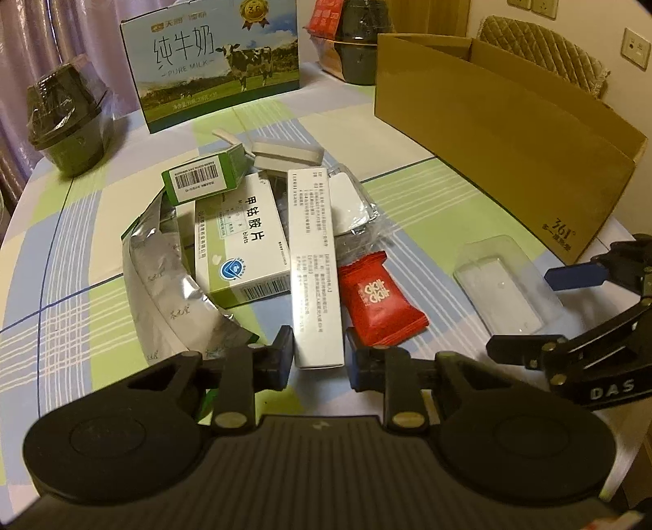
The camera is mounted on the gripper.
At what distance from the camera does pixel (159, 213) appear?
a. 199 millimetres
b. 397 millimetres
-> a
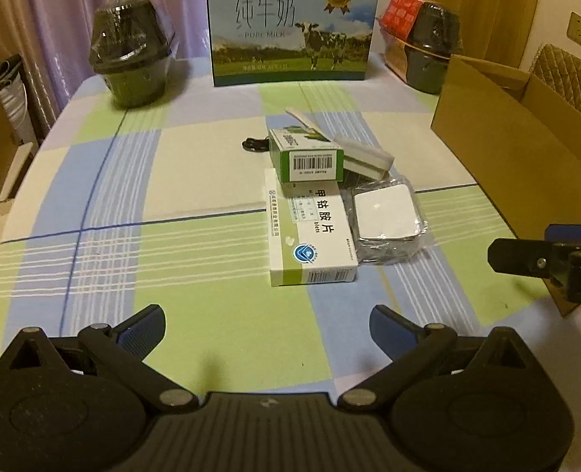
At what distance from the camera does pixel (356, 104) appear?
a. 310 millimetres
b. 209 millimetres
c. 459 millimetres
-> c
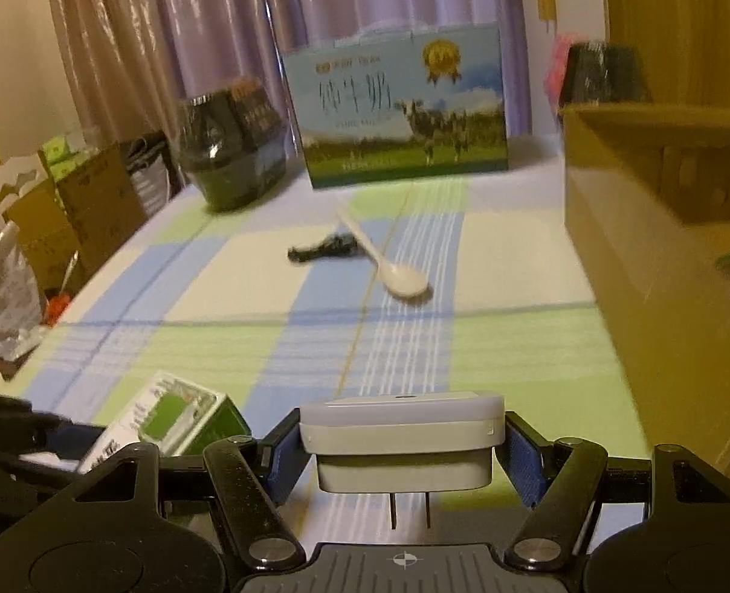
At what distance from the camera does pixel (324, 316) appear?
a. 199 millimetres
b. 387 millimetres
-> b
